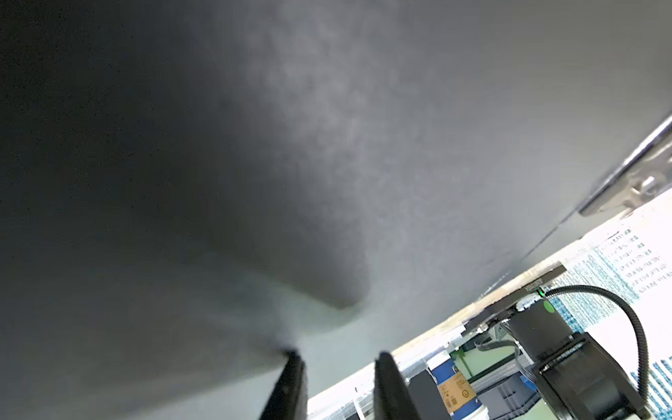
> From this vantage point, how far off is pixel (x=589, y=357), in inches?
15.3
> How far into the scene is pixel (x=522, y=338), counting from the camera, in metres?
0.433
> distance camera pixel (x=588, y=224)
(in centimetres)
17.7
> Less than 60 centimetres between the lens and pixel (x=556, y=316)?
yep
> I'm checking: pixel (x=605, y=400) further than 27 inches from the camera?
nope
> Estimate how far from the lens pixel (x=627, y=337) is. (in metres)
0.621
